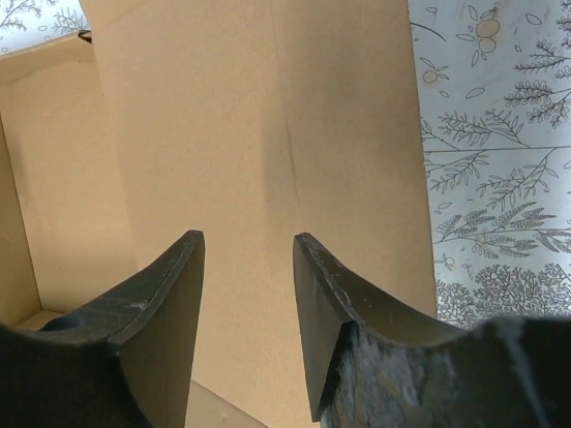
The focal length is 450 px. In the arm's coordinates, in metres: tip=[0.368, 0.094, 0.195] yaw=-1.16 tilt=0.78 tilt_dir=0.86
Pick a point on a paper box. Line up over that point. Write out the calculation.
Paper box: at (222, 123)
Going straight down, the gripper lands at: (312, 195)
Offset right in the picture ≈ -0.055 m
Offset up in the picture ≈ 0.033 m
Picture right, in the arm's axes = (cos(yaw), sin(yaw)) = (cos(-1.16), sin(-1.16)) = (0.399, -0.917)
Picture up, in the arm's axes = (-sin(yaw), cos(yaw)) = (0.917, 0.399)
Move = offset right * picture right + offset up * picture up = -0.055 * (0.399, -0.917) + 0.033 * (0.917, 0.399) = (0.008, 0.064) m
Goal = tip + move = (0.368, 0.094) + (0.008, 0.064) = (0.376, 0.158) m
Length of the move = sqrt(0.008^2 + 0.064^2) = 0.064 m
Lined up to begin with (within 0.02 m)? 0.064 >= 0.02, so no
